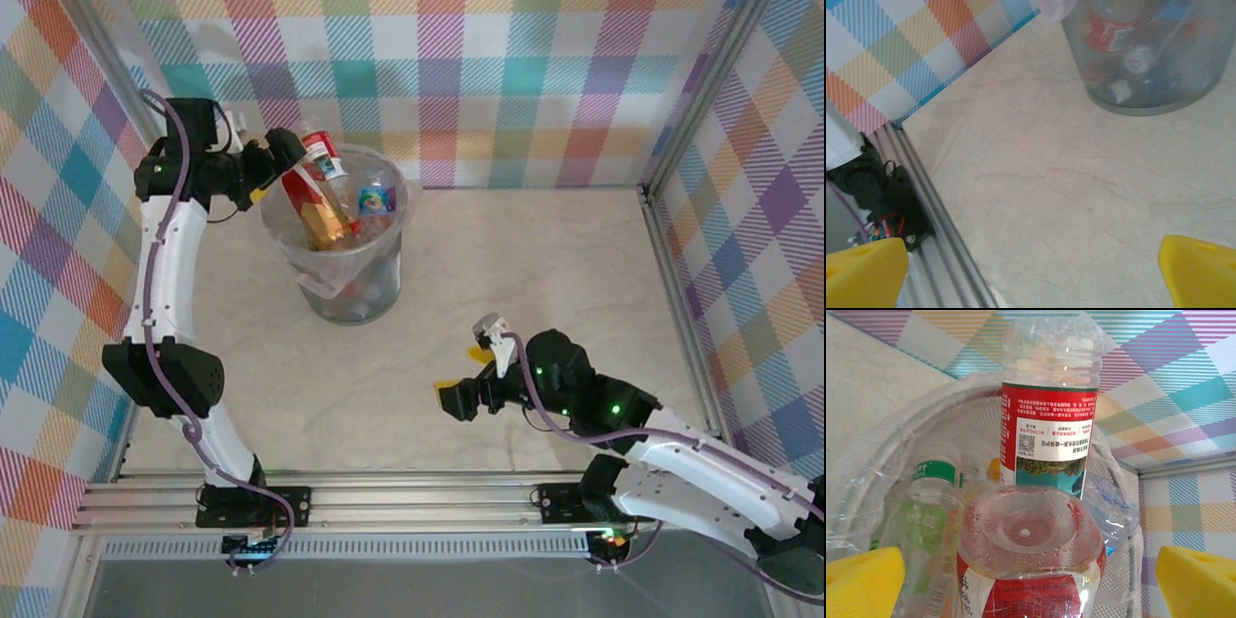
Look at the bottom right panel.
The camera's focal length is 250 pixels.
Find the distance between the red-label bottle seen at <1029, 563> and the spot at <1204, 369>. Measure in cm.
~48.1cm

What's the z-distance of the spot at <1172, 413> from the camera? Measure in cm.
~55.4cm

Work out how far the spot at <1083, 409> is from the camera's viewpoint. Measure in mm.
~148mm

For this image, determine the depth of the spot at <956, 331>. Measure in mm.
~386mm

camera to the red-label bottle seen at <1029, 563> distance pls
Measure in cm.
~9.7cm

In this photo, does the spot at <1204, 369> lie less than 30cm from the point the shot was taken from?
No

